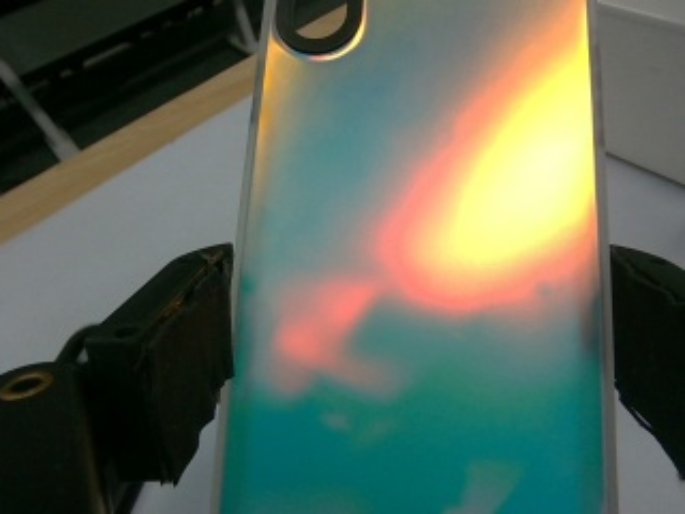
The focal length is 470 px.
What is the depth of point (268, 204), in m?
0.084
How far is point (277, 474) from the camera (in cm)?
8.1
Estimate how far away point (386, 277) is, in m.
0.082
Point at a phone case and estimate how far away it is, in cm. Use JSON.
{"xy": [420, 247], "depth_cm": 8.2}
